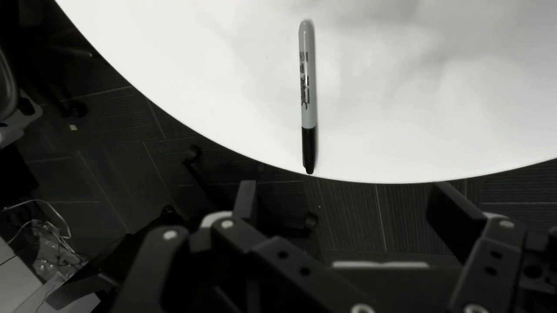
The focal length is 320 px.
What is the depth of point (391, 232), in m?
1.265
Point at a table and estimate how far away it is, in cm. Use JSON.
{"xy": [457, 112], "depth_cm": 24.2}
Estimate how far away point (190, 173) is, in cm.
136.4
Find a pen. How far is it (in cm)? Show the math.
Position in the image: (308, 95)
Edges: (306, 19), (311, 174)
Apparent span = sqrt((311 - 306)^2 + (174 - 19)^2) = 155 px
Physical span: about 13.7 cm
Distance from the camera = focal length * physical span / apparent span = 320 * 13.7 / 155 = 28.3 cm
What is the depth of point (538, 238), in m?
0.115
